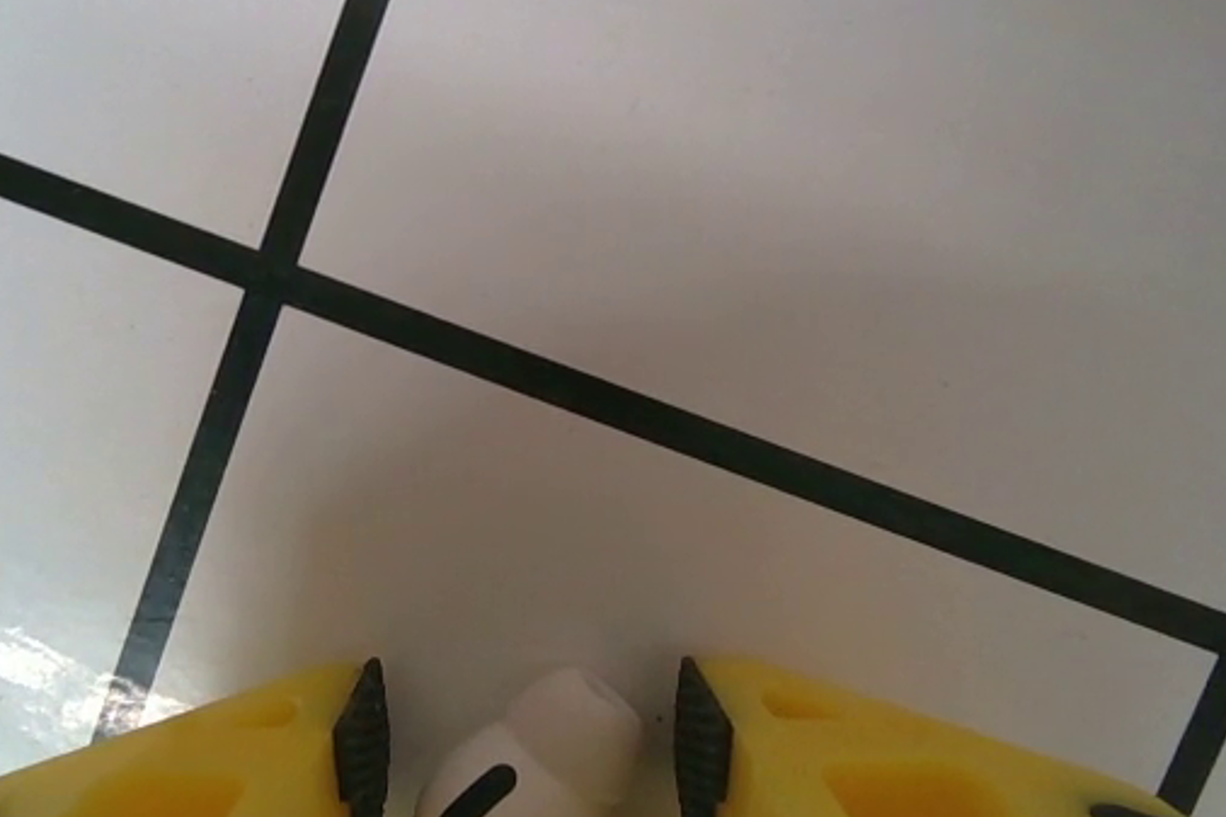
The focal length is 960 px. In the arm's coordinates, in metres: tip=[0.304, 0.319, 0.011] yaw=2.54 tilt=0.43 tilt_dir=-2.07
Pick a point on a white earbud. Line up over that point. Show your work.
White earbud: at (514, 791)
Going straight down, the gripper lands at: (529, 712)
Error right in the image ≈ -0.002 m
Error up in the image ≈ -0.006 m
Image right, in the arm's axes = (cos(yaw), sin(yaw)) = (cos(2.54), sin(2.54)) = (-0.824, 0.566)
Image up, in the arm's axes = (-sin(yaw), cos(yaw)) = (-0.566, -0.824)
Move = error right × image right + error up × image up = -0.002 × (-0.824, 0.566) + (-0.006) × (-0.566, -0.824) = (0.005, 0.004) m
Target = tip + move = (0.304, 0.319) + (0.005, 0.004) = (0.309, 0.323) m
Distance to move = √(0.005² + 0.004²) = 0.006 m
Lined up before moving (within 0.02 m)? 0.006 < 0.02, so yes
